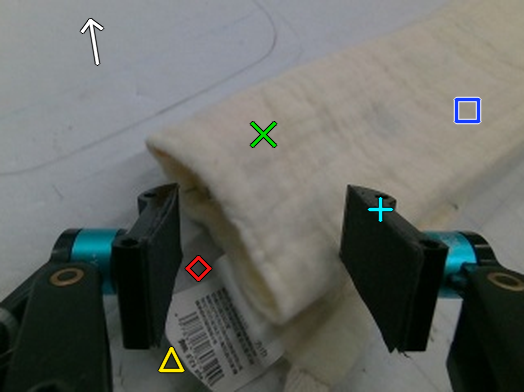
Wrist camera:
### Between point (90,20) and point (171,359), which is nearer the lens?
Point (171,359)

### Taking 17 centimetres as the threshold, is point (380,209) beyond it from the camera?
No

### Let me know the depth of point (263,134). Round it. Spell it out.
Ten centimetres

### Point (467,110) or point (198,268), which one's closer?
Point (198,268)

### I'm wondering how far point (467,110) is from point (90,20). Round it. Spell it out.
Fifteen centimetres

